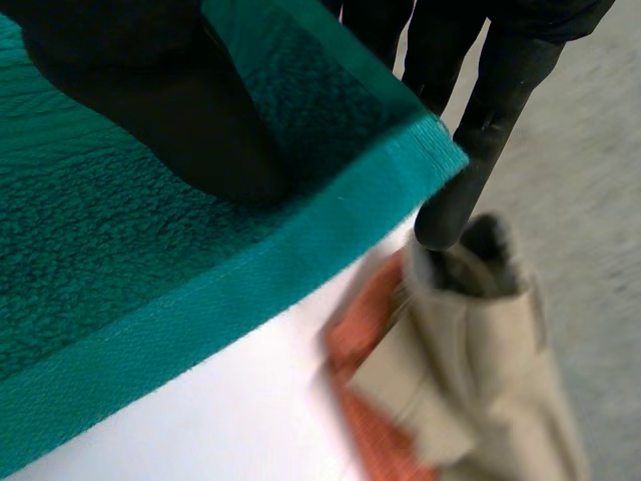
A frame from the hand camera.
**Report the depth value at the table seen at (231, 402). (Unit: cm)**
20.5 centimetres

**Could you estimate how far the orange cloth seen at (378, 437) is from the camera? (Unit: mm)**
255 millimetres

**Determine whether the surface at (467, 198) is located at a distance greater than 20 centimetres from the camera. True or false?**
False

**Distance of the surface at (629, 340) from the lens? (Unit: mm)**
549 millimetres

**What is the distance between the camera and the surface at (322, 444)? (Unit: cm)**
25.0 centimetres

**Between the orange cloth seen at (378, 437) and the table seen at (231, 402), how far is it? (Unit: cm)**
10.7 centimetres

